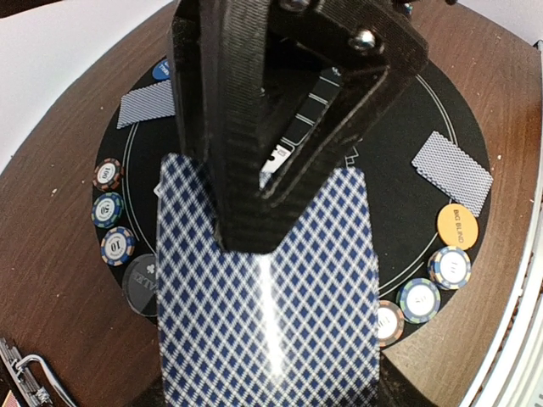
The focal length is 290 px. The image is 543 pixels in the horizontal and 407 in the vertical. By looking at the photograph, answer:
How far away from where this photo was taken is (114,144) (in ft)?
1.031

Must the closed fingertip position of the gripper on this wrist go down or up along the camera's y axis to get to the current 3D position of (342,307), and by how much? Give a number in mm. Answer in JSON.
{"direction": "up", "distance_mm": 28}

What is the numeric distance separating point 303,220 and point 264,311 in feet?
0.087

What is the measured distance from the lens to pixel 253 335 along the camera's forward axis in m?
0.067

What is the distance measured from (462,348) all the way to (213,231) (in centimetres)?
26.5

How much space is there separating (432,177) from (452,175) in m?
0.028

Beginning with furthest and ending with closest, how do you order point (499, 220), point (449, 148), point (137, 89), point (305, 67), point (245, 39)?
point (137, 89) → point (449, 148) → point (499, 220) → point (305, 67) → point (245, 39)

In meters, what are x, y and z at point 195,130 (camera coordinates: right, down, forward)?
(-0.030, -0.029, 0.096)

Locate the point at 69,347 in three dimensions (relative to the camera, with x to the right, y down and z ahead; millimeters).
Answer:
(-231, 149, 232)

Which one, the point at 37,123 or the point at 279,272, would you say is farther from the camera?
the point at 37,123

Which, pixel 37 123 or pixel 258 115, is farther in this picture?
pixel 37 123

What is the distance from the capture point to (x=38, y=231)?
283 millimetres

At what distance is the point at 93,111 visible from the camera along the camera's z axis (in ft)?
1.135

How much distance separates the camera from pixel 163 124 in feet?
1.040

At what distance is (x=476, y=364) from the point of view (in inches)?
7.96

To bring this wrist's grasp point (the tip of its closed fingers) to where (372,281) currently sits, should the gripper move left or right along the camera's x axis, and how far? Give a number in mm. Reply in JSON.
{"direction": "right", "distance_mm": 25}

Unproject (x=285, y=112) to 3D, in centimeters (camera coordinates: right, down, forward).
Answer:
(0.3, -4.1, 11.3)

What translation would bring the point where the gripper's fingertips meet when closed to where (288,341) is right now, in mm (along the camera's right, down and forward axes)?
(1, -20, -26)

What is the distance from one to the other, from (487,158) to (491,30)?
35.4 centimetres

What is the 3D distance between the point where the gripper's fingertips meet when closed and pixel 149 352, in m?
0.200

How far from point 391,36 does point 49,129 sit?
50.0 centimetres

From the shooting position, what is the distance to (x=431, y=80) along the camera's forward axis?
0.319 m

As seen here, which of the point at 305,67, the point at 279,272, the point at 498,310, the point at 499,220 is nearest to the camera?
the point at 279,272

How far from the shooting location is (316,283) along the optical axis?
0.239 ft

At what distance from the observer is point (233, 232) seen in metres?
0.070

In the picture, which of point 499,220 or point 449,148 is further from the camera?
point 449,148

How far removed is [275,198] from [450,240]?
0.786 ft
